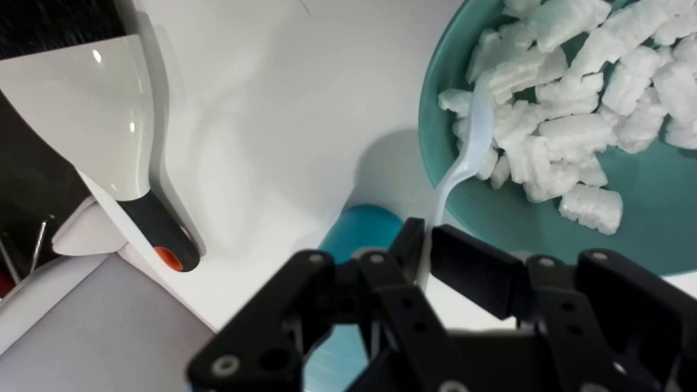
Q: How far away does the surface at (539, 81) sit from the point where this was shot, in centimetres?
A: About 20 centimetres.
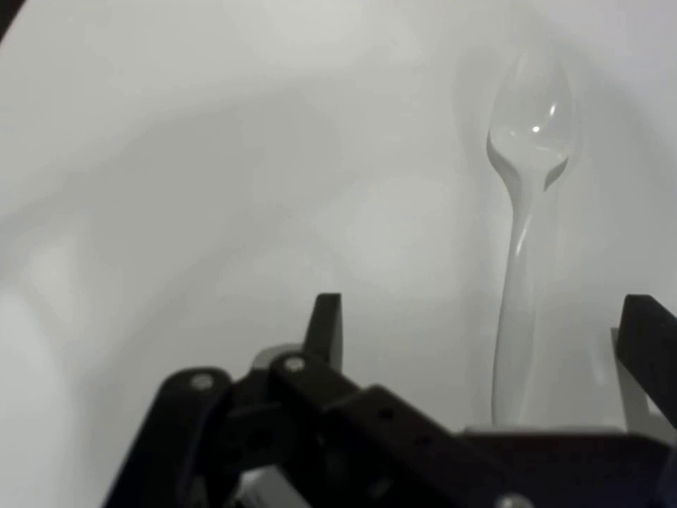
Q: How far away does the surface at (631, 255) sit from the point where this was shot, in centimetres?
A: About 17 centimetres.
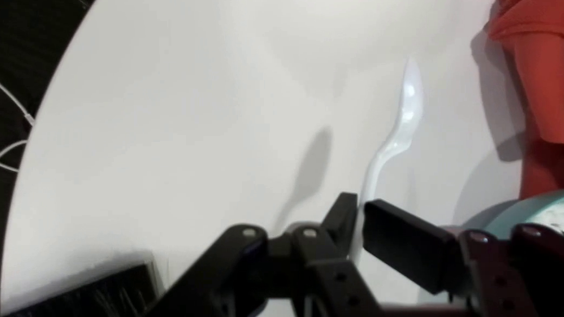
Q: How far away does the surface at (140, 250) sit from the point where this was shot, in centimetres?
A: About 30 centimetres.
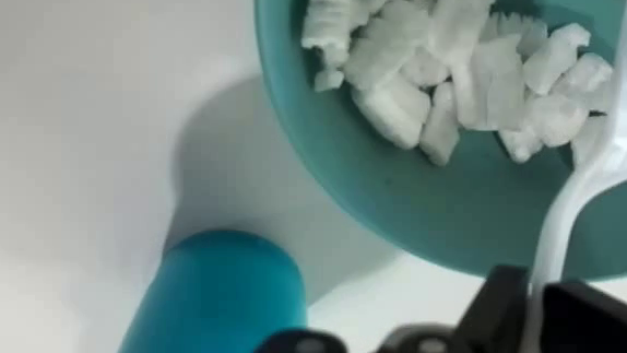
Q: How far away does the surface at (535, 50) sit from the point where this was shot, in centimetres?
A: About 26 centimetres.
